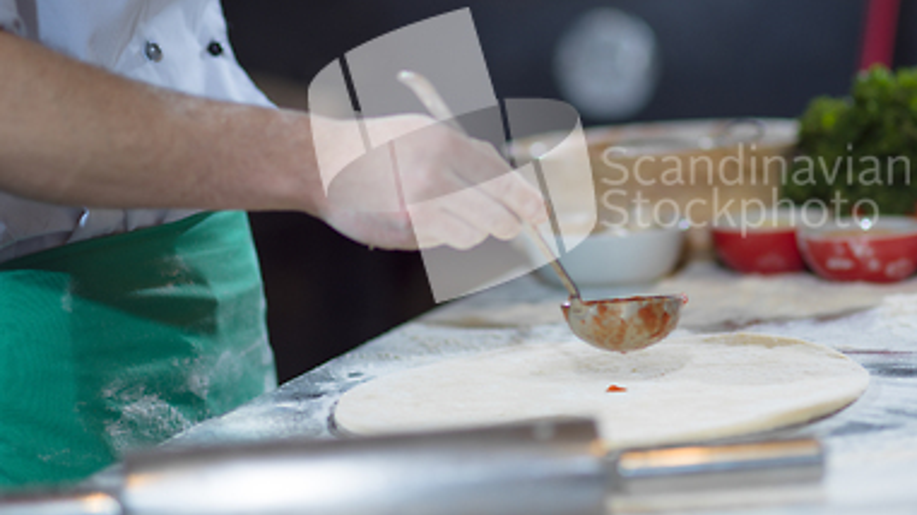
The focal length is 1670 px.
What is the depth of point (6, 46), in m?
0.888
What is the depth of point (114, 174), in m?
0.919
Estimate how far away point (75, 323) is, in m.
1.016
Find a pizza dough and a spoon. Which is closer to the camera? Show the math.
Pizza dough: pixel (629, 412), depth: about 88.6 cm
Spoon: pixel (578, 311), depth: about 100.8 cm
Comparison: 88.6 < 100.8
Closer: pizza dough
